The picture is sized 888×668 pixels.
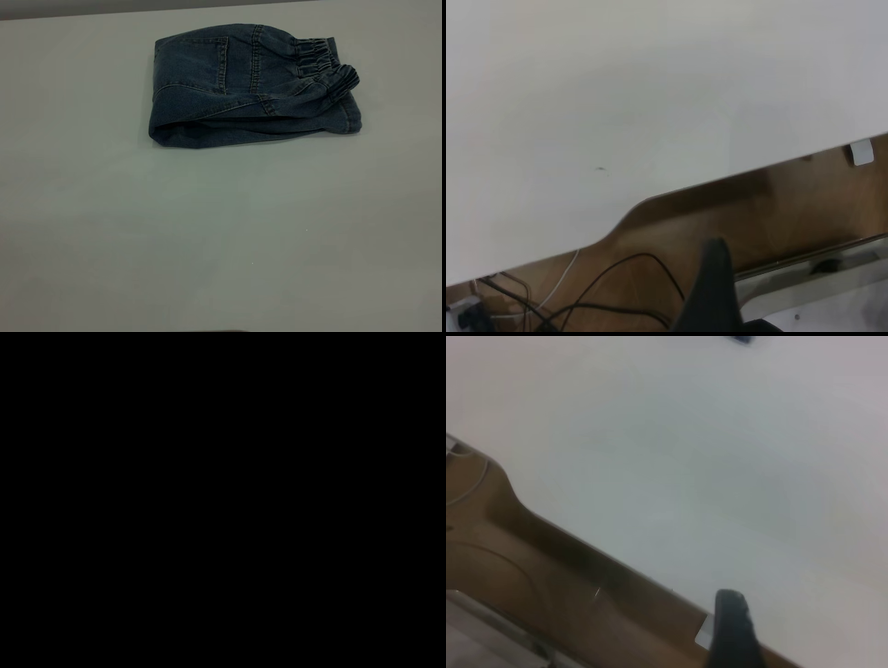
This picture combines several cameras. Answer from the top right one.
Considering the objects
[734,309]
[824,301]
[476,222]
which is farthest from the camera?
[824,301]

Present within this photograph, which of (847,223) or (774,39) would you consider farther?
(847,223)

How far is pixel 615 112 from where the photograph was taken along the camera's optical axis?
0.37 metres

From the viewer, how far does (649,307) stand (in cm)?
90.2

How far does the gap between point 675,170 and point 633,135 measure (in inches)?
1.86

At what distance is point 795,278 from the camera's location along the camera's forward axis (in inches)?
36.16

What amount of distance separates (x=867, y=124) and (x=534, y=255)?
30.4 centimetres

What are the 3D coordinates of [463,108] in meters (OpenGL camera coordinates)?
(-0.175, 0.053, -0.360)

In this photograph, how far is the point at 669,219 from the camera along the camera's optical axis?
3.050 feet

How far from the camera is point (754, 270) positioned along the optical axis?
0.93 metres

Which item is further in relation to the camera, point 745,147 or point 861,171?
point 861,171

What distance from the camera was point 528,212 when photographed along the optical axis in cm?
34.4

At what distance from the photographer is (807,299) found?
2.797 feet

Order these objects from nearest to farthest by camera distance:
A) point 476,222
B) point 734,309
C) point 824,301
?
point 734,309, point 476,222, point 824,301

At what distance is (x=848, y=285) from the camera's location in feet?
2.82

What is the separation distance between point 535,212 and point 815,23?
301mm

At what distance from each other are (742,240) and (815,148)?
23.83 inches

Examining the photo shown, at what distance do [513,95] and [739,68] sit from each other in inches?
7.84

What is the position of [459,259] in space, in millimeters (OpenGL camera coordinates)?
(-165, -69, -333)

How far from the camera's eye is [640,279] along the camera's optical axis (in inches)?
35.75

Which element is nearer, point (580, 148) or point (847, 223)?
point (580, 148)

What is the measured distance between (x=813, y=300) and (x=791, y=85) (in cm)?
59.5

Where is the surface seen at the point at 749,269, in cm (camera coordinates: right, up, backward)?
(17.3, -21.8, -94.0)
